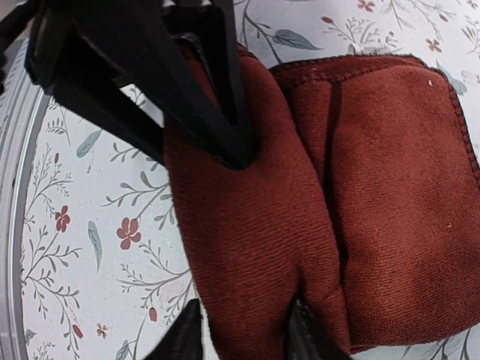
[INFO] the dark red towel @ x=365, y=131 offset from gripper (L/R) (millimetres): right 54
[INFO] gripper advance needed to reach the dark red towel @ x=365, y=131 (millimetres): 40
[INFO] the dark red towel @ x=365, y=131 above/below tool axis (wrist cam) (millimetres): up 62
